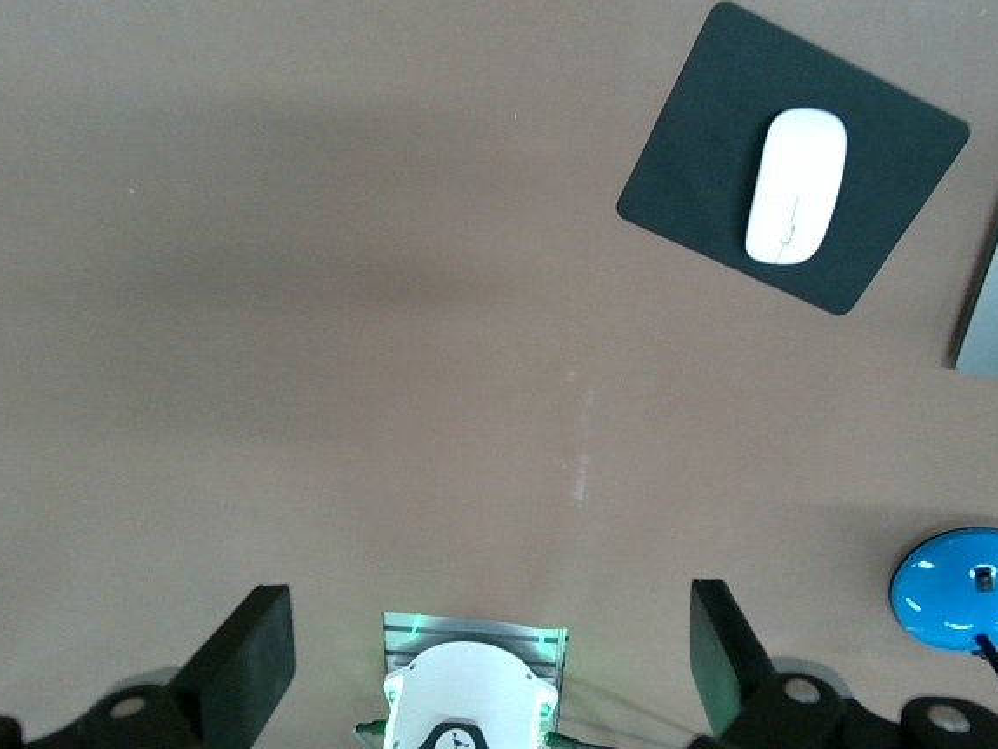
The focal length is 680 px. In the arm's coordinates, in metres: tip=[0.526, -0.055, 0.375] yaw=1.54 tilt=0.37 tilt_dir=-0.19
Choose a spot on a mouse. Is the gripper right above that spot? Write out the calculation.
Mouse: at (800, 174)
Going straight down, the gripper lands at: (553, 198)
Error right in the image ≈ 0.177 m
Error up in the image ≈ 0.021 m
Image right, in the arm's axes = (cos(yaw), sin(yaw)) = (cos(1.54), sin(1.54)) = (0.031, 1.000)
Image up, in the arm's axes = (-sin(yaw), cos(yaw)) = (-1.000, 0.031)
Move = error right × image right + error up × image up = 0.177 × (0.031, 1.000) + 0.021 × (-1.000, 0.031) = (-0.016, 0.178) m
Target = tip + move = (0.526, -0.055) + (-0.016, 0.178) = (0.510, 0.123) m
Distance to move = √((-0.016)² + 0.178²) = 0.179 m
Lined up (within 0.02 m)? 0.179 ≥ 0.02, so no
